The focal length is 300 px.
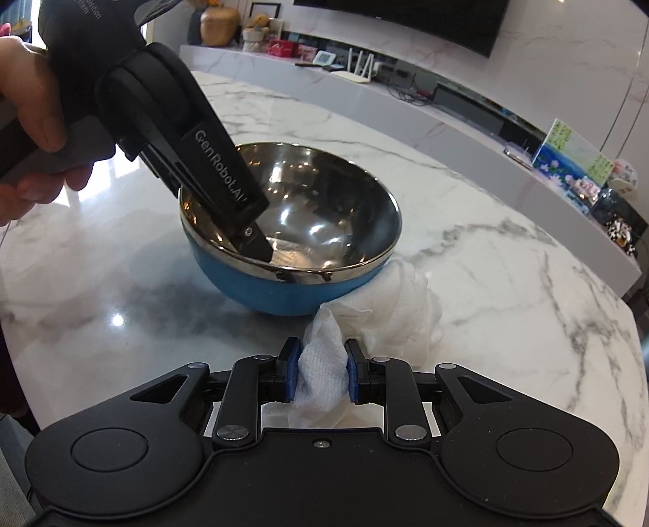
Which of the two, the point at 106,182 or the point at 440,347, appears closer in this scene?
the point at 440,347

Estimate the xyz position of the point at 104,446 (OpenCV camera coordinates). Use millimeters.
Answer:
(-44, 35, 42)

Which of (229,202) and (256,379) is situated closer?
(256,379)

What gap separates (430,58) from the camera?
1.22 metres

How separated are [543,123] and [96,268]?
1685 millimetres

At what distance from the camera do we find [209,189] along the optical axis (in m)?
0.12

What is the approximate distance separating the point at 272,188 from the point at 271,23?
7.050ft

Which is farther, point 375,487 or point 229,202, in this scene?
point 229,202

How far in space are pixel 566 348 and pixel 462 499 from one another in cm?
30.6

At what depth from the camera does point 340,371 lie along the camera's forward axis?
11.3 centimetres

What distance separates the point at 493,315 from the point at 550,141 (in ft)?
4.69

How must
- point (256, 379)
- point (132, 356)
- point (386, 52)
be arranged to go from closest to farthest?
point (256, 379) → point (132, 356) → point (386, 52)

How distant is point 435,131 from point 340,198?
1.28 metres

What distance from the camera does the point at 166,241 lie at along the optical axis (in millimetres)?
217

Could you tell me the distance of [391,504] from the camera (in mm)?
38

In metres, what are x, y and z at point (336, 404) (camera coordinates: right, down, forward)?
(0.005, 0.051, 0.109)

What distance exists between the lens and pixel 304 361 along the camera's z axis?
0.11m

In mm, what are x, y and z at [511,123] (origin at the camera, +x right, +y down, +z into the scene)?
(972, -768, 1203)

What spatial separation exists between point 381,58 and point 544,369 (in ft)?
5.66

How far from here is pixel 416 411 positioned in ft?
0.21

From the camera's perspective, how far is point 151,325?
167 mm

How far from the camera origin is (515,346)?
0.729ft

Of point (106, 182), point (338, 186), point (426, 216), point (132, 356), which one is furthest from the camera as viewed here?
point (426, 216)
